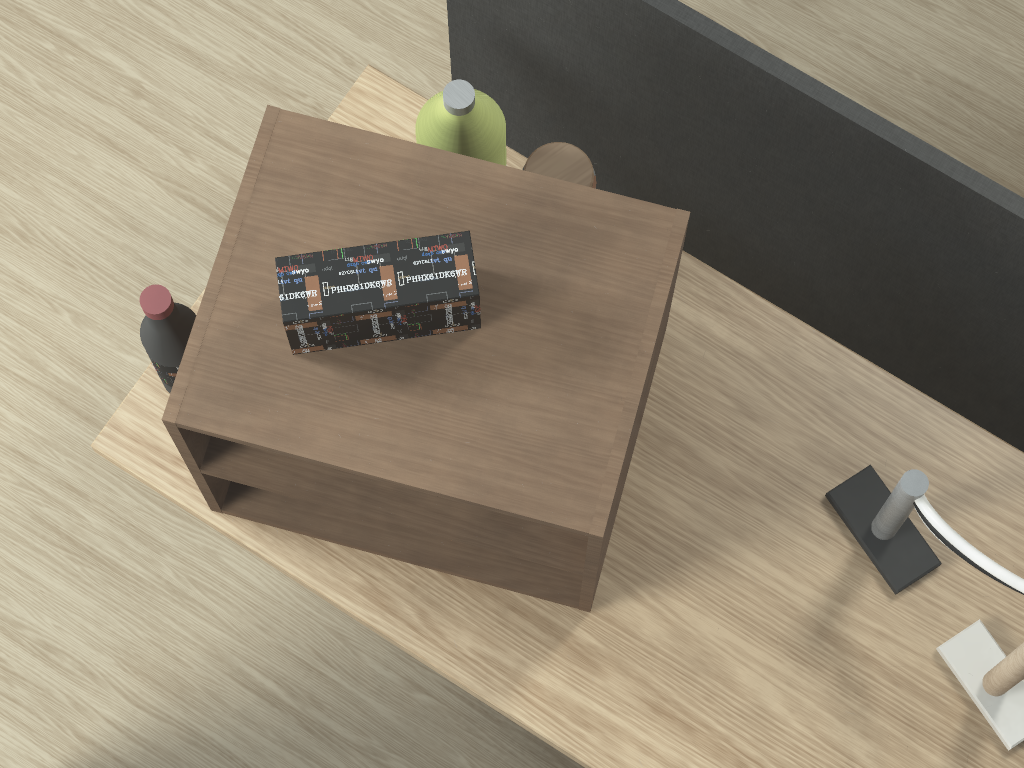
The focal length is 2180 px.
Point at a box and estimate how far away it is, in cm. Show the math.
Location: (379, 292)
Edges: (281, 306), (476, 279)
Size in the image = sqrt((476 - 281)^2 + (306 - 279)^2) = 197 px
True size: about 16.8 cm
Depth = focal length * true size / size in the image = 2180 * 16.8 / 197 = 185.9 cm
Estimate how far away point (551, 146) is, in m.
2.230
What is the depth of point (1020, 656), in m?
2.002
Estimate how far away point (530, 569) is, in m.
2.200
